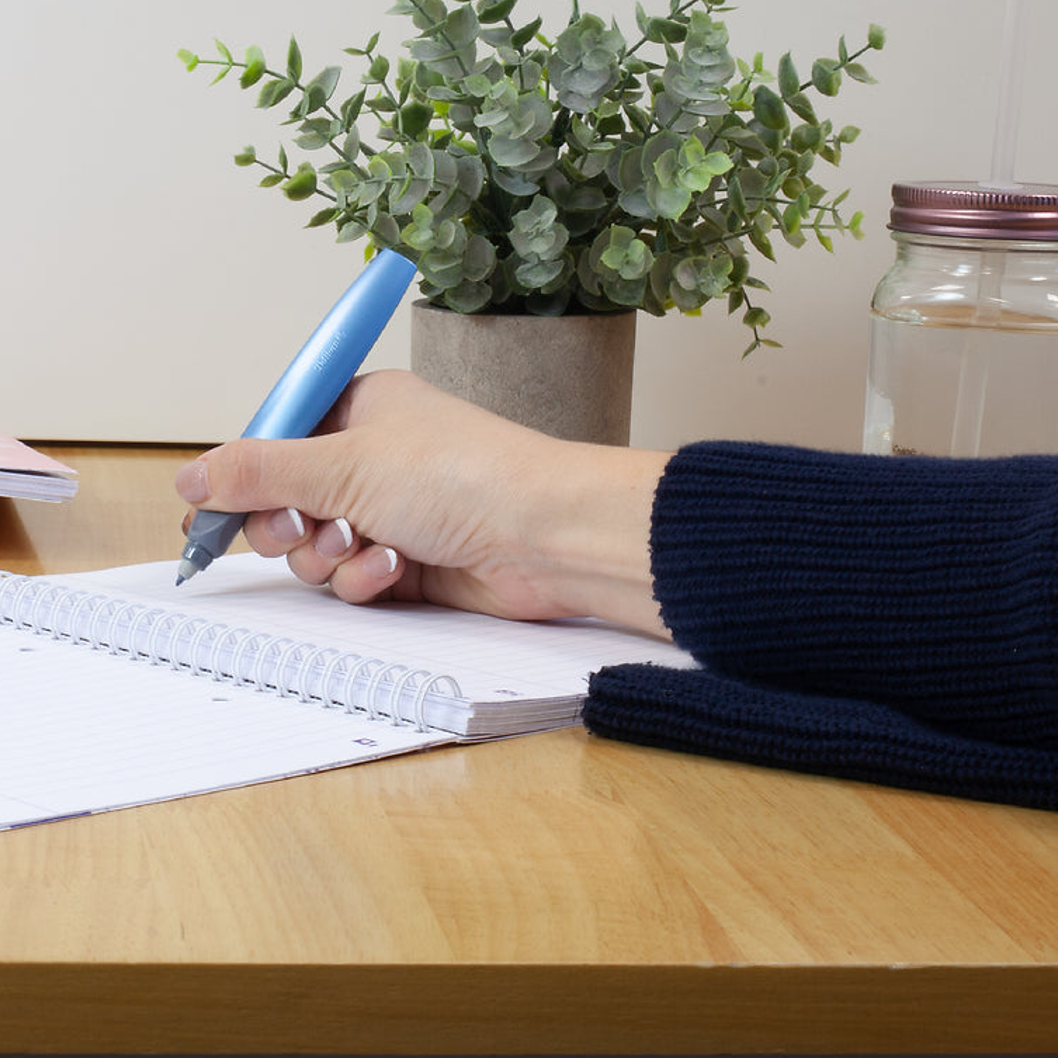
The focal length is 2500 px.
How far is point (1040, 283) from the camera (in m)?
0.814
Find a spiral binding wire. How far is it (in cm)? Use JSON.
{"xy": [197, 647], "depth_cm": 62.9}
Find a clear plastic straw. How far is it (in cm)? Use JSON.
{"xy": [994, 260], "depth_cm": 81.6}
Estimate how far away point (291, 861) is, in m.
0.522
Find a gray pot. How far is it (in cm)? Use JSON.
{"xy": [534, 368], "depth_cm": 82.5}
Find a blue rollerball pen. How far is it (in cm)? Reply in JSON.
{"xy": [311, 387], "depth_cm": 74.8}
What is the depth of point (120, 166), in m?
0.972
